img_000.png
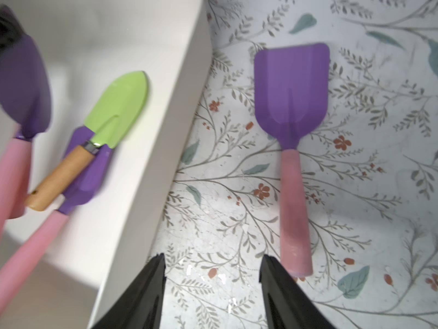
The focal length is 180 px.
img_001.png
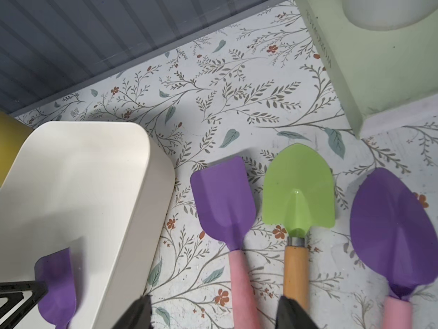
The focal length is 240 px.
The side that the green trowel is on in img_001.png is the right.
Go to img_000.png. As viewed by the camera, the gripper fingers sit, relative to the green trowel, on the right.
